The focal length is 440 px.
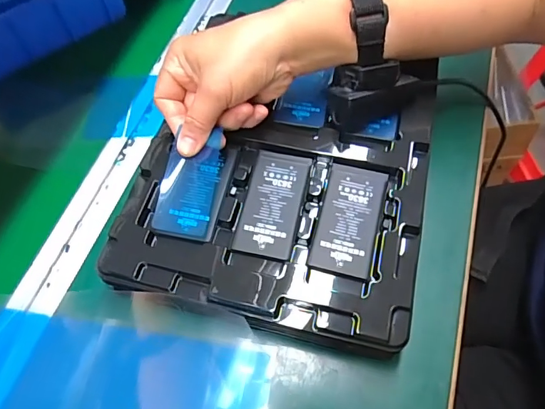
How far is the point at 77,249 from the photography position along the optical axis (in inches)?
14.44

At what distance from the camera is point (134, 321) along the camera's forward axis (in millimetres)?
333

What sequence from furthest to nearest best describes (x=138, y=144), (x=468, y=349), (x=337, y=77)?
(x=468, y=349) > (x=138, y=144) > (x=337, y=77)

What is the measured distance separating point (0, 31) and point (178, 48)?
23.9 centimetres

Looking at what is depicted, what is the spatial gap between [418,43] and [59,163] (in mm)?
334

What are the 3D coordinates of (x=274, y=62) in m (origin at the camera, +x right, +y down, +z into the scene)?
(0.002, -0.100, 0.306)

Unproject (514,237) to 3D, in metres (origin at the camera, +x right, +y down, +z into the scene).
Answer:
(0.257, 0.035, 0.462)

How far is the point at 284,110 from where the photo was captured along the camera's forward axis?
1.216ft

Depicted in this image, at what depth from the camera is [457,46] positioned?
0.341m

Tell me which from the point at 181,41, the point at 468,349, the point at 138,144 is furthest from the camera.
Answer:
the point at 468,349

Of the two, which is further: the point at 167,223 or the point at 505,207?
the point at 505,207

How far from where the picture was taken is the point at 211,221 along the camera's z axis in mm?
323

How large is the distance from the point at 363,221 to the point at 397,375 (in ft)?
0.378

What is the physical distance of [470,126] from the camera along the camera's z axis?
41.7cm

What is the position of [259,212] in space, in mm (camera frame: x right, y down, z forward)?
(-10, 6, 325)

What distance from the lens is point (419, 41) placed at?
0.329 meters

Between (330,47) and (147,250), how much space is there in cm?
19.7

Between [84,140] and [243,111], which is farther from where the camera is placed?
[84,140]

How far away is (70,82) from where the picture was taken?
510 millimetres

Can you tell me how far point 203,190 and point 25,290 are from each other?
0.166m

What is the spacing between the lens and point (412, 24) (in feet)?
1.043

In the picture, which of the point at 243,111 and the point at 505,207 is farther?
the point at 505,207

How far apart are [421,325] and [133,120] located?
1.062ft
